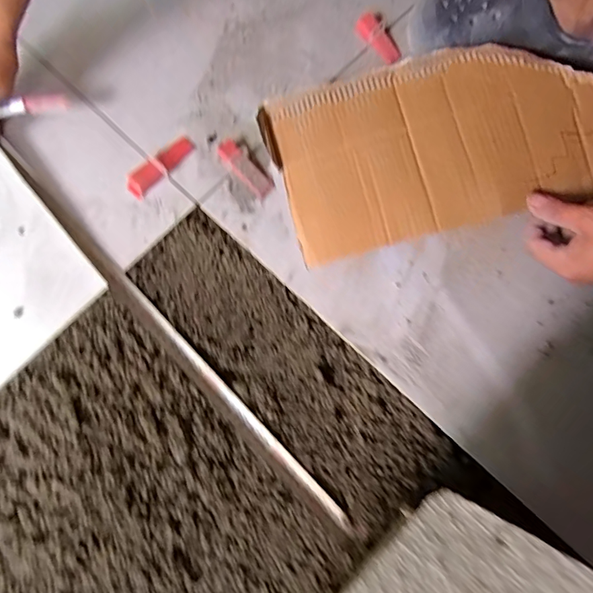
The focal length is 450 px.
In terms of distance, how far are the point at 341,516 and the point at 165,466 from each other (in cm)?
18.0

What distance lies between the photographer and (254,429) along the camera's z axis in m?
0.454

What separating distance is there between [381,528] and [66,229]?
0.455 m

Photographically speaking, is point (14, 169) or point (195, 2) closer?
point (14, 169)

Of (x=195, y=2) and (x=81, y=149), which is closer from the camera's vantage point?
(x=81, y=149)

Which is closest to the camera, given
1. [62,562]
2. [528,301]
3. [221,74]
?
[62,562]

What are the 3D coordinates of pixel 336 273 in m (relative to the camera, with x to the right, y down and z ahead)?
(0.044, -0.026, 0.495)

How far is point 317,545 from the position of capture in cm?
43.4

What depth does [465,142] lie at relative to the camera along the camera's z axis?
1.548 feet

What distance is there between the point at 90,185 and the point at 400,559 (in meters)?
0.480

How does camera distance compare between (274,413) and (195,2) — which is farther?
(195,2)

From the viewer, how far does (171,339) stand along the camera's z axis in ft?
1.548

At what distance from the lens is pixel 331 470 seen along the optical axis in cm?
44.9

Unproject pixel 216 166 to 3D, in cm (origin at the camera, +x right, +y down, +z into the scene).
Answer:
(-9.3, -15.1, 52.1)

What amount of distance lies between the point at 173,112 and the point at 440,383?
432 millimetres

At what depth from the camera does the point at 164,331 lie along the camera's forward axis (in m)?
0.473

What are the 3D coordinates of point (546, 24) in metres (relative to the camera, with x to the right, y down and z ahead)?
(0.268, -0.292, 0.482)

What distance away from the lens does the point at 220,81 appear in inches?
21.33

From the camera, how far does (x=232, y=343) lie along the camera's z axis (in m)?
0.478

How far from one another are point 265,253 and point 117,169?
198 millimetres

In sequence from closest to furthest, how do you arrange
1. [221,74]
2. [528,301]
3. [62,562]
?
[62,562], [528,301], [221,74]

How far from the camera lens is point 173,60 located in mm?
558

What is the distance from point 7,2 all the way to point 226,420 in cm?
43.8
